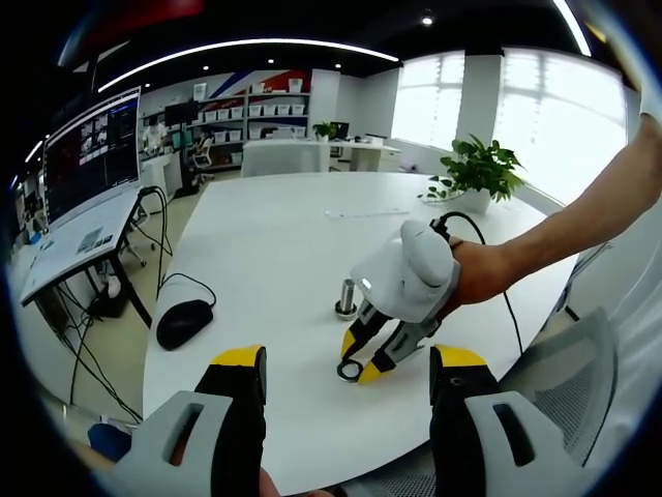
| the surface at <413, 167> distance from lens | 3.4 m |
| lens-to-surface at <261, 95> distance | 3.5 m |
| Distance (the surface at <291, 117>, the surface at <176, 370>) | 4.9 m |
| depth to the surface at <291, 117> | 3.9 m |
| farther item, the surface at <411, 186> vs the surface at <323, 333> | the surface at <411, 186> |
| 3D dist the surface at <411, 186> to the surface at <201, 154> | 3.9 m |
| foreground pick, the surface at <201, 154> vs the surface at <176, 370> | the surface at <176, 370> |
| straight-line distance the surface at <261, 95> to the surface at <413, 167> | 3.4 m |
